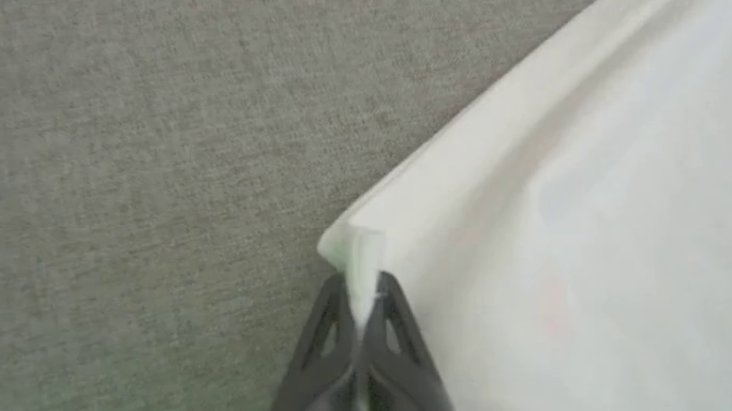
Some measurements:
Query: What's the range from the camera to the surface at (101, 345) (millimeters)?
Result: ~108 mm
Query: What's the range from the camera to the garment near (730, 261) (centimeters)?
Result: ~15.0 cm
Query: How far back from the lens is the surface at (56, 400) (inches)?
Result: ~4.1 in
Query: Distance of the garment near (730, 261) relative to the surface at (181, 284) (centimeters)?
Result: ~14.7 cm
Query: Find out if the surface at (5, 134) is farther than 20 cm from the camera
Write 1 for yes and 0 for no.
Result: 0
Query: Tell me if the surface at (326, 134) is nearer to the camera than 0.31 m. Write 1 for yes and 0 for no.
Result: 1
